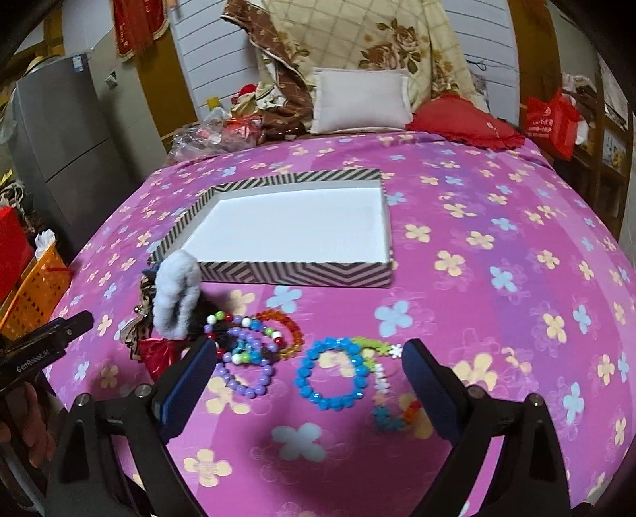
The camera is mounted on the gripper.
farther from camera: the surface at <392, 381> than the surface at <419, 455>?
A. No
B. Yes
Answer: B.
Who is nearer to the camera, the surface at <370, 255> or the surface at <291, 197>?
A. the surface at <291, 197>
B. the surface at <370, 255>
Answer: B.
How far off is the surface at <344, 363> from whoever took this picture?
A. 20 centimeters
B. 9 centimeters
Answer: A.
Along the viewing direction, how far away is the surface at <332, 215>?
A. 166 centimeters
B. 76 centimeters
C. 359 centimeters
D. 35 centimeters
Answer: D.
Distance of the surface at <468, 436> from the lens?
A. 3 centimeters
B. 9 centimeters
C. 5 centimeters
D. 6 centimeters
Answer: C.
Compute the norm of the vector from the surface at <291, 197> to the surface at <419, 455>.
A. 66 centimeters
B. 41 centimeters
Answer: B.
